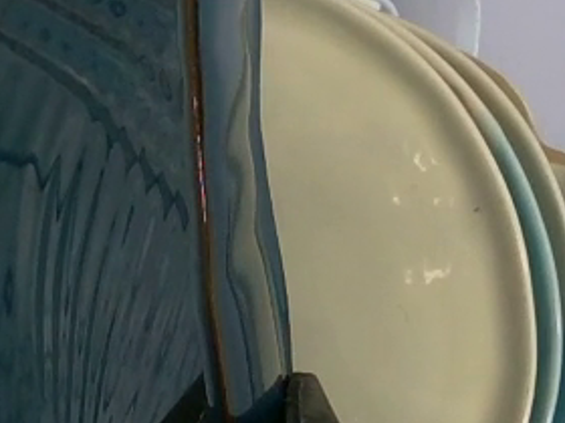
> Depth reading at the dark blue plate at pixel (81,194), in inches?
7 in
> Is the camera more than 3.4 in away from the spot at (3,222)?
yes
> Quick one: depth of the spot at (519,15), in inches?
18 in
> At what distance from the camera does the spot at (152,117) appear, in inches?
6 in
> Which of the spot at (545,37) and the spot at (398,29) is the camera farther from?
the spot at (545,37)
> Range to the spot at (469,276), in inches?
8 in
> What's the depth to the spot at (376,309), in inches?
9 in
